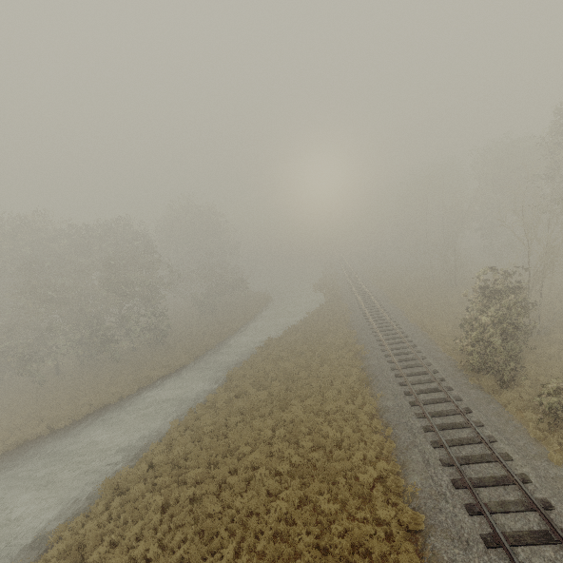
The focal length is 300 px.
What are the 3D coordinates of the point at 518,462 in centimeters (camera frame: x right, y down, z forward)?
(868, 662, 1086)

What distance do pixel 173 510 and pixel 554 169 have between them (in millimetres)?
29681

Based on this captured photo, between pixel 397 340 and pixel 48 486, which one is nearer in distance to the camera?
pixel 48 486

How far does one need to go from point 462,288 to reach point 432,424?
26.2 meters

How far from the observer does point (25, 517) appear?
1428cm

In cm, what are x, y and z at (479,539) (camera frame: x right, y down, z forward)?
(577, 750, 867)

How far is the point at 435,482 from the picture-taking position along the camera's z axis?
10.9m

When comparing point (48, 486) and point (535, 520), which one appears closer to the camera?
point (535, 520)

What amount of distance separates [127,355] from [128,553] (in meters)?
24.8

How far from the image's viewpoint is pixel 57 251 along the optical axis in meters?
29.8

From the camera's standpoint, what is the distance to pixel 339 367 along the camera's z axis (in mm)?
21935

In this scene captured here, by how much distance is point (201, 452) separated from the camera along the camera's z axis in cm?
1570

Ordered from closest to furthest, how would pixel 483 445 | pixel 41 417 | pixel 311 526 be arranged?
pixel 311 526
pixel 483 445
pixel 41 417

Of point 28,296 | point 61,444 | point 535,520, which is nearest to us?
point 535,520

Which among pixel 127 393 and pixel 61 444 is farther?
pixel 127 393

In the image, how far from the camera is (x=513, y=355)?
52.1 ft

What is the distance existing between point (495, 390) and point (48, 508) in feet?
74.3

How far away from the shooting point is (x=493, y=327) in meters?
16.3

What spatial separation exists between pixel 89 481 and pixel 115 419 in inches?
236

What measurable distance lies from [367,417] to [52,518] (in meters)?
15.2

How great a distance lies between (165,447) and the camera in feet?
53.4

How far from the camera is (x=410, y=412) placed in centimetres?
1480
